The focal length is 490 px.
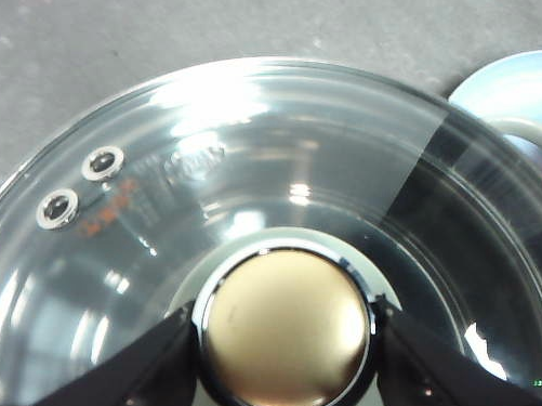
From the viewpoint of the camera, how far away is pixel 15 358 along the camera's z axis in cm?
19.2

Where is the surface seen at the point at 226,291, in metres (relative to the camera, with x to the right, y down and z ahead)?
(-0.011, 0.022, 0.122)

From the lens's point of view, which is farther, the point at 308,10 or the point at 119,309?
the point at 308,10

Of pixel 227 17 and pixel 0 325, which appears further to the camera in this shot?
pixel 227 17

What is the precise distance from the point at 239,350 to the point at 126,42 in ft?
1.130

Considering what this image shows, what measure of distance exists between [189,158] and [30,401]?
11.4cm

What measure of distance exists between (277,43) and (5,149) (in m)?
0.218

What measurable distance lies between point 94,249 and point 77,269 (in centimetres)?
1.0

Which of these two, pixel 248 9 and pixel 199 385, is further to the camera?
pixel 248 9

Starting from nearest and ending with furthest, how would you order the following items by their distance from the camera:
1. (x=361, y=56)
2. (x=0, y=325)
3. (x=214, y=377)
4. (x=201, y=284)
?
(x=214, y=377) < (x=201, y=284) < (x=0, y=325) < (x=361, y=56)

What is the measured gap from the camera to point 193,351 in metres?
0.121

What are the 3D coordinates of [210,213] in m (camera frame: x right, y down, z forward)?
(-0.028, 0.005, 0.228)

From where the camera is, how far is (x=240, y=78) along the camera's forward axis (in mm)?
215

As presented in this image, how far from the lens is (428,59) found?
386mm

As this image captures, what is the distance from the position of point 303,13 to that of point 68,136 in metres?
0.266

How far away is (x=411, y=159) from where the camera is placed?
0.214 meters

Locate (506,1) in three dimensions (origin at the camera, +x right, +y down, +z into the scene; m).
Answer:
(0.195, -0.166, 0.406)

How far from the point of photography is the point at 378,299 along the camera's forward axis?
13.3 cm

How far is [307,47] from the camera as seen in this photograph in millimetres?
394

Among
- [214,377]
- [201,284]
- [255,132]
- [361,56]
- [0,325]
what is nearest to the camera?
[214,377]

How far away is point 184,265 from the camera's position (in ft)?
0.749

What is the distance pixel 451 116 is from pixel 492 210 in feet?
0.142

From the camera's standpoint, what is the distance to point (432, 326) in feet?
0.711
